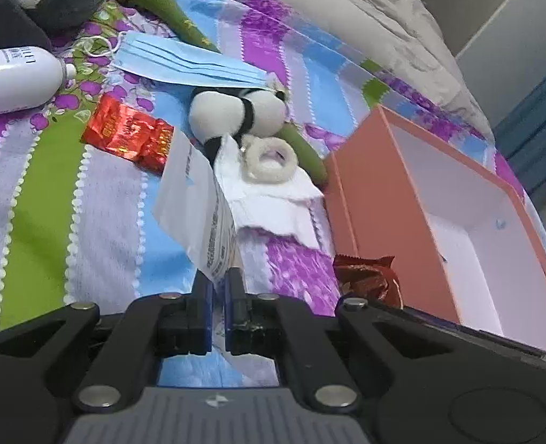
1. what is distance of the shiny red packet seen at (x=129, y=130) to the camera
1. 35.9 centimeters
2. 17.2 centimeters
3. 75.2 centimeters
1. 35.9 centimeters
2. How far is the orange box seen at (x=374, y=190) located from the shiny red packet seen at (x=129, y=130)?
1. 106.4 centimeters
2. 41.0 centimeters
3. 66.0 centimeters
4. 25.5 centimeters
4. 25.5 centimeters
3. What's the camera's distance to the blue face mask seen at (x=182, y=62)?
1. 79.2 centimeters
2. 142.0 centimeters
3. 44.2 centimeters
4. 254.7 centimeters
3. 44.2 centimeters
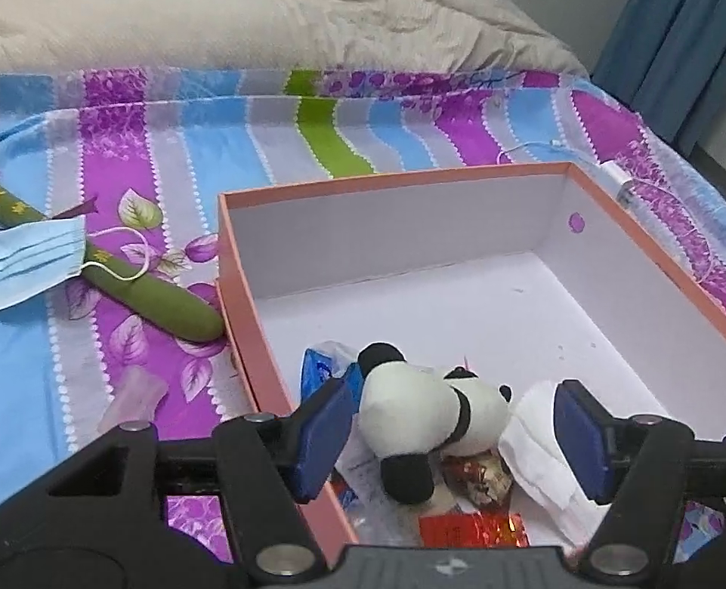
4. what is distance of the panda plush seen at (x=424, y=413) to the camera
1. 32.2 centimeters
2. 21.1 centimeters
1. 32.2 centimeters
5. How far is the panda plush seen at (x=424, y=413) located from the orange box seen at (x=657, y=305)?
1. 26.5 centimeters
2. 12.1 centimeters
3. 57.9 centimeters
4. 5.5 centimeters
1. 26.5 centimeters
6. What's the camera's distance to the orange box seen at (x=657, y=305)?
1. 82.2 centimeters
2. 45.2 centimeters
2. 45.2 centimeters
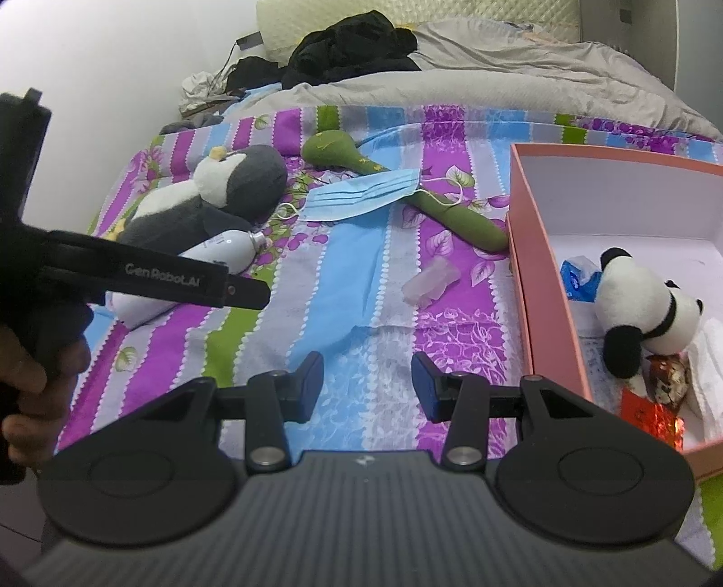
7. what is distance of the long green soft toy seen at (x=452, y=212) to the camera
1. 22.3 centimeters
2. 69.1 centimeters
3. 39.2 centimeters
4. 121.7 centimeters
3. 39.2 centimeters
8. How far is the pink box seen at (x=542, y=280) located from the blue face mask seen at (x=362, y=194)?
1. 57.3 centimeters
2. 30.5 centimeters
2. 30.5 centimeters
9. What's the camera's distance to the pink box seen at (x=542, y=280)?
1. 20.0 centimeters
2. 11.2 centimeters
3. 35.9 centimeters
4. 6.2 centimeters
1. 20.0 centimeters
